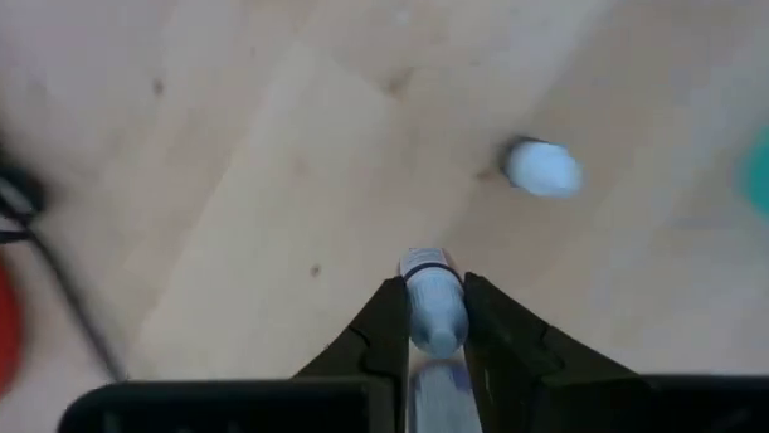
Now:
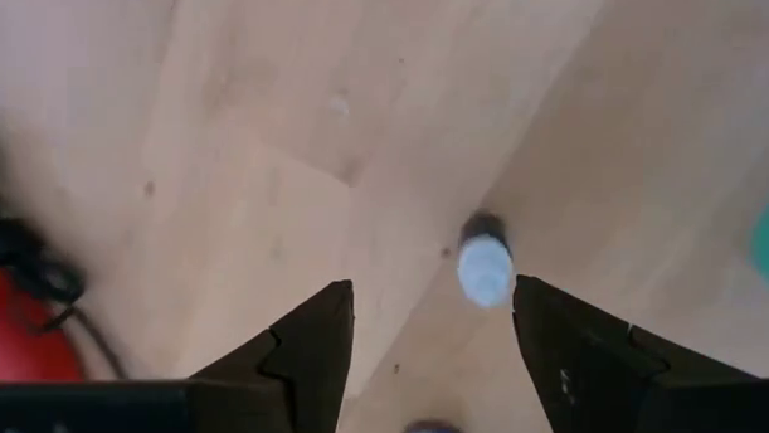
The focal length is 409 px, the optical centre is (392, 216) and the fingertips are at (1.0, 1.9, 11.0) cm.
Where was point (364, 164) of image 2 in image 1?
[411, 82]
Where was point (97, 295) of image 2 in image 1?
[62, 217]
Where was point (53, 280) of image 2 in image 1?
[2, 190]
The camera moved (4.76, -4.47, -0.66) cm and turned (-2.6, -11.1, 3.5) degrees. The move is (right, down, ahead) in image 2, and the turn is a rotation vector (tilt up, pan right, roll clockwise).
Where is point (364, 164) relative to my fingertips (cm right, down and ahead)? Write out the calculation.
Match in image 1: (411, 82)
Lens distortion: small
Corrected for the turn = (411, 82) rotated by (2.6, 11.1, -3.5) degrees = (484, 54)
Parallax in x = 484 - 364 = 120 px
Pixels from centre = 484 - 392 = 92 px
Depth = (focal length · move right - pixels from centre · move ahead) / parallax = (409 · 4.76 - 92 · (-0.66)) / 120 = (1946.84 - (-60.72)) / 120 = 2007.56 / 120 = 16.7 cm
Right of the camera = (x - centre x) · depth / focal length = (364 - 392) · 16.7 / 409 = -1.1 cm
Down from the camera = (y - centre y) · depth / focal length = (164 - 216) · 16.7 / 409 = -2.1 cm
Offset = (right, down, depth) - fingertips = (-1.1, -2.1, 16.7) - (1.0, 1.9, 11.0) = (-2.1, -4.0, 5.7) cm
Would the fingertips close on that exact spot? no
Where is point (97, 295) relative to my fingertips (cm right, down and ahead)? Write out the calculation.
Match in image 1: (62, 217)
Lens distortion: small
Corrected for the turn = (62, 217) rotated by (2.6, 11.1, -3.5) degrees = (176, 215)
Parallax in y = 215 - 295 = -80 px
Pixels from centre = 215 - 216 = -1 px
Depth = (focal length · move down - pixels from centre · move ahead) / parallax = (409 · (-4.47) - (-1) · (-0.66)) / (-80) = (-1828.23 - 0.66) / (-80) = -1828.89 / (-80) = 22.9 cm
Right of the camera ≈ -16.7 cm
Down from the camera ≈ 4.4 cm
Offset = (right, down, depth) - fingertips = (-16.7, 4.4, 22.9) - (1.0, 1.9, 11.0) = (-17.7, 2.5, 11.9) cm
Would the fingertips close on that exact spot? no
